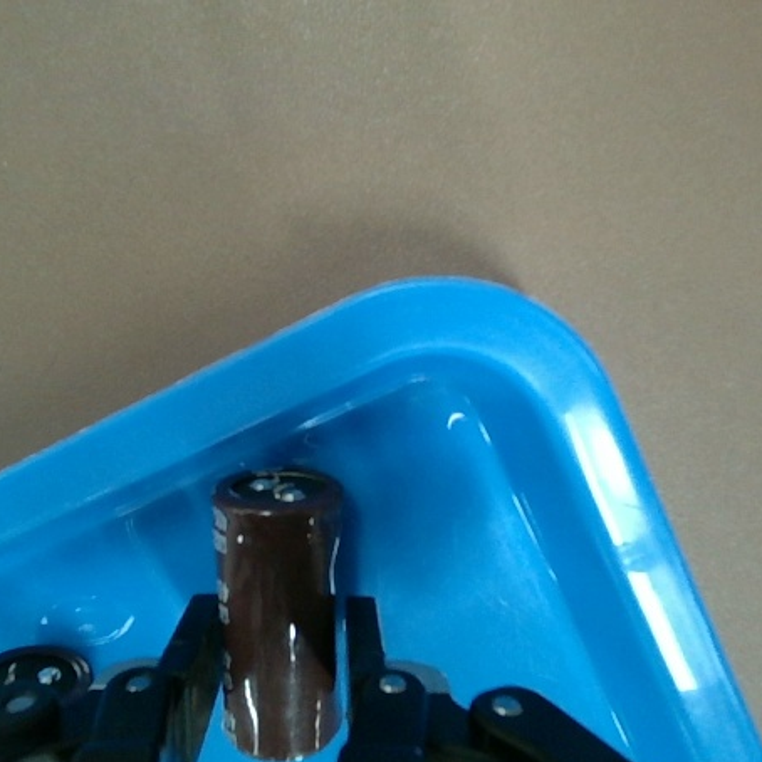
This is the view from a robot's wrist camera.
Toward the tray @ (586,420) in the image: is the brown electrolytic capacitor moved up or down?
1) down
2) up
=> 2
Relative position in the image: is the brown electrolytic capacitor right or left of the tray @ (586,420)?
1) left
2) right
=> 1
Does the width of the brown electrolytic capacitor fall short of 5 centimetres?
1) Yes
2) No
=> 1
